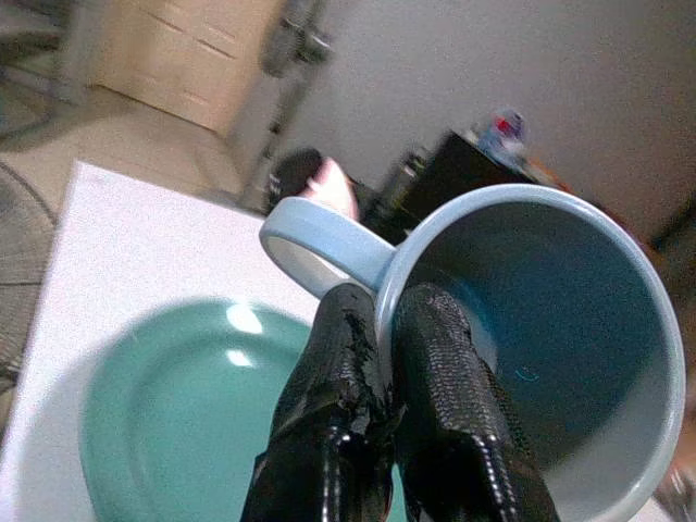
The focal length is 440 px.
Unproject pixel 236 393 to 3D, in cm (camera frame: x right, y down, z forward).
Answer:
(-7.7, 9.2, 30.1)

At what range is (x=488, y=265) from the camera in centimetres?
13.7

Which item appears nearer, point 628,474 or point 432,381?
point 432,381

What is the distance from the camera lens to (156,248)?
1.327ft

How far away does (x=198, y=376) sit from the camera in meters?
0.30

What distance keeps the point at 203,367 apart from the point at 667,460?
270 millimetres

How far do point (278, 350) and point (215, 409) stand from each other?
0.07m

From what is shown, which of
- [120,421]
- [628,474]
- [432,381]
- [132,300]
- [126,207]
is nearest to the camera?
[432,381]

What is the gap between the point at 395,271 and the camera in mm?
92

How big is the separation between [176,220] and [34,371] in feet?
0.76

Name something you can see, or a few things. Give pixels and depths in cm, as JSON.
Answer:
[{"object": "pale blue ceramic mug", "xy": [545, 359], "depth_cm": 13.7}]

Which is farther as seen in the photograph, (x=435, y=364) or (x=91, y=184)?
(x=91, y=184)

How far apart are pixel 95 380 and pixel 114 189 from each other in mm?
263

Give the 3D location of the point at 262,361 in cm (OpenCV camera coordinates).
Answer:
(-6.6, 7.9, 33.5)

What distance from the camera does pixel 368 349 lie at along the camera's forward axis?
72 mm

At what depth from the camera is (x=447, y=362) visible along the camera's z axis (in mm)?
67

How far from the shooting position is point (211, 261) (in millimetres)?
432

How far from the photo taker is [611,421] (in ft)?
0.37
